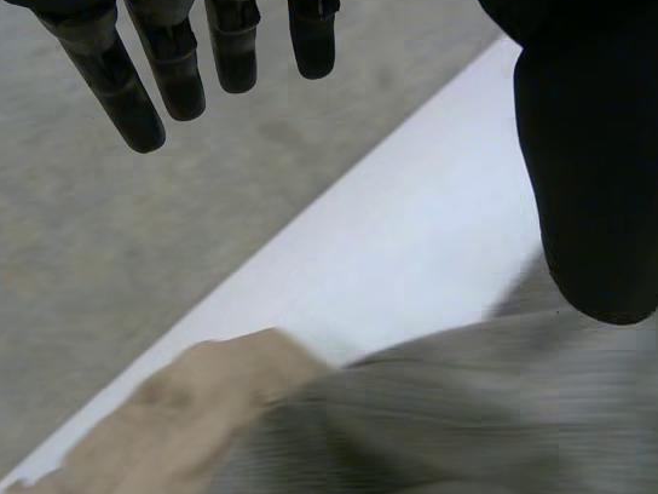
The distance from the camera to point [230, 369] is 34 centimeters.
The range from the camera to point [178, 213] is 57 centimeters.
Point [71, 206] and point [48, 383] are 20 centimeters apart.
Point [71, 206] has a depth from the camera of 52 centimeters.
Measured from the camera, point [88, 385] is 55 centimeters away.
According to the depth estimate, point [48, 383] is 53 centimeters from the camera.
